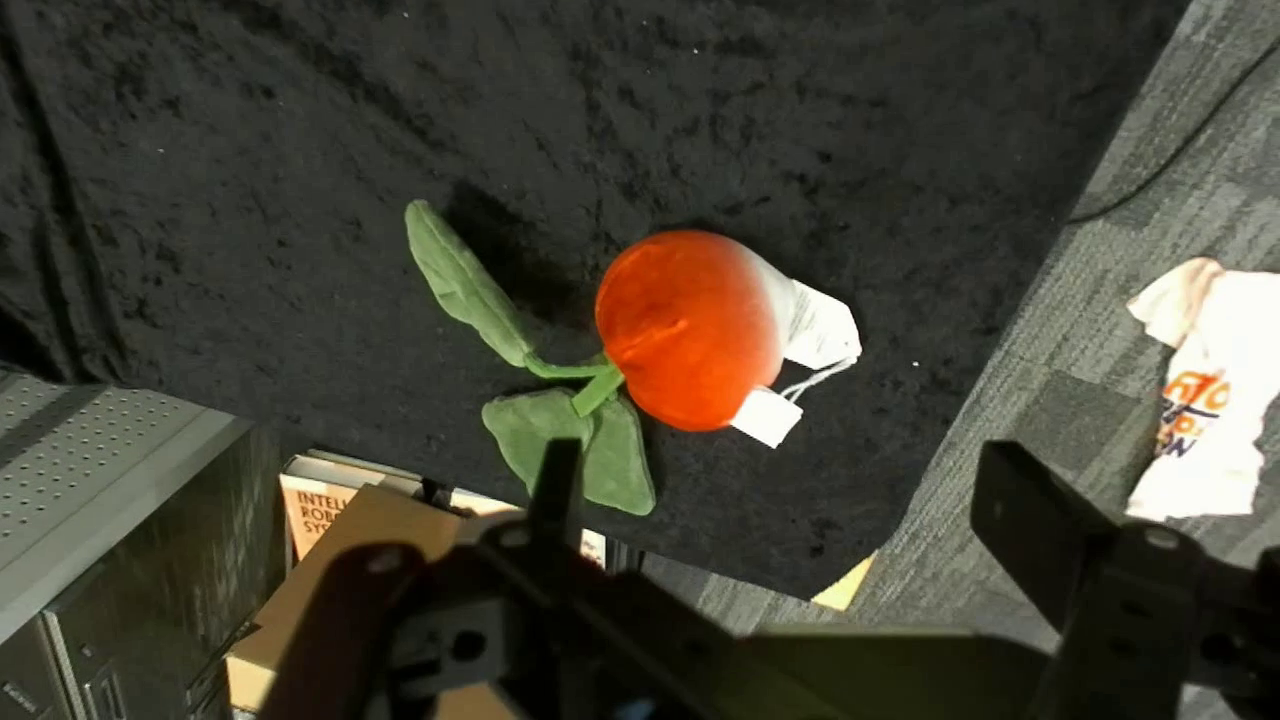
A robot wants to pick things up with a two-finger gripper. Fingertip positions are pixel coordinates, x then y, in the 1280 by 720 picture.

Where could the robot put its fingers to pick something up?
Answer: [[603, 355], [803, 326]]

